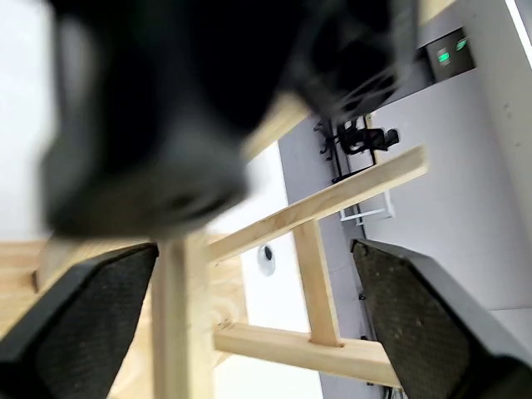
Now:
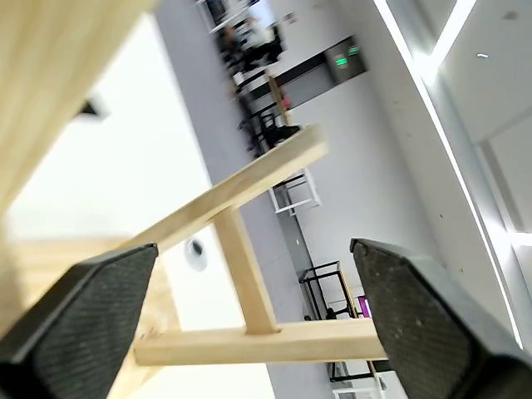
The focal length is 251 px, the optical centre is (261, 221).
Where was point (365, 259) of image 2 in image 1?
on the gripper
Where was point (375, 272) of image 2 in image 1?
on the gripper
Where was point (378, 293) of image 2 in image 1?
on the gripper
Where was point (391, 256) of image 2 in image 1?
on the gripper
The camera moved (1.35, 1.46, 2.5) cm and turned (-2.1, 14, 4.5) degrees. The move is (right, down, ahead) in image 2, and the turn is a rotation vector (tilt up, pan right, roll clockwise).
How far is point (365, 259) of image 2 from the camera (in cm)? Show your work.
Same point in image 1: it moves with the camera, so can't triangulate
Depth by eye ≈ 9.1 cm
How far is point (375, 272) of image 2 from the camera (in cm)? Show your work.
Same point in image 1: it moves with the camera, so can't triangulate
Depth by eye ≈ 8.3 cm
